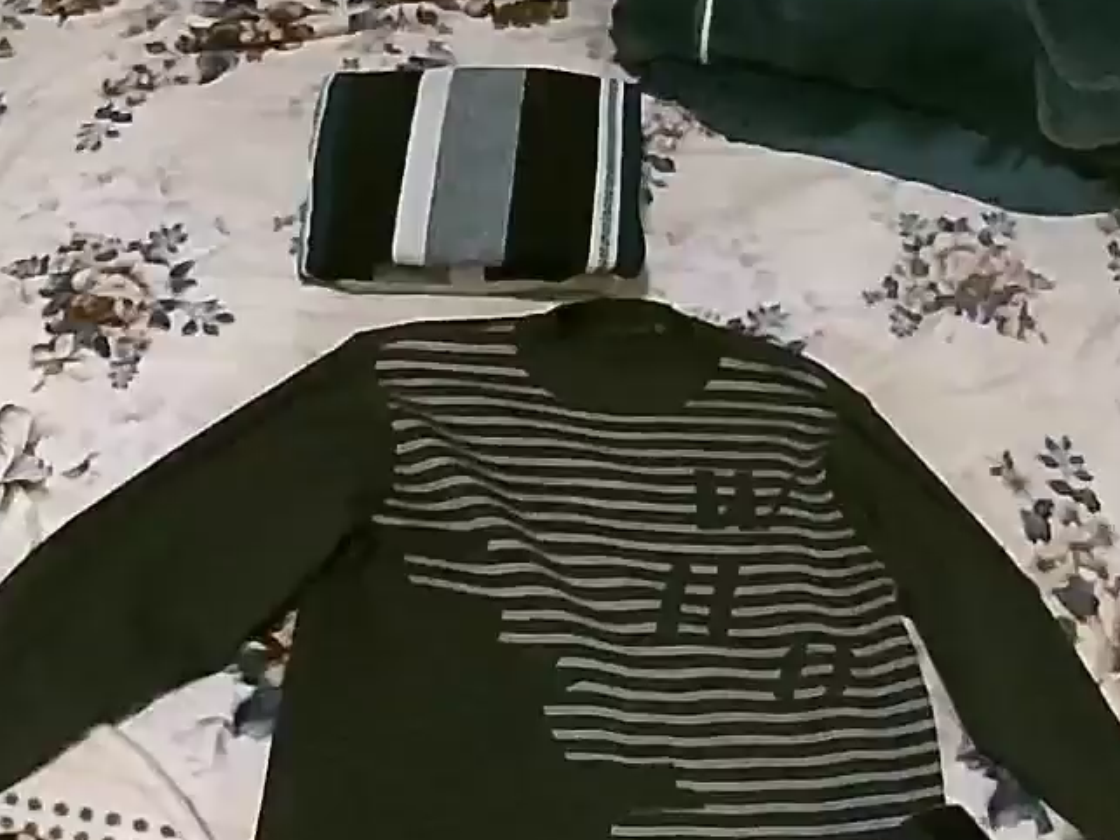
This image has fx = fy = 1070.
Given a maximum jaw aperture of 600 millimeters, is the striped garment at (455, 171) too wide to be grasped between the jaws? no
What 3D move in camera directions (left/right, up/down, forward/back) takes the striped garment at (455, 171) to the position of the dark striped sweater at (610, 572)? right: 114 millimeters, down: 341 millimeters and back: 113 millimeters
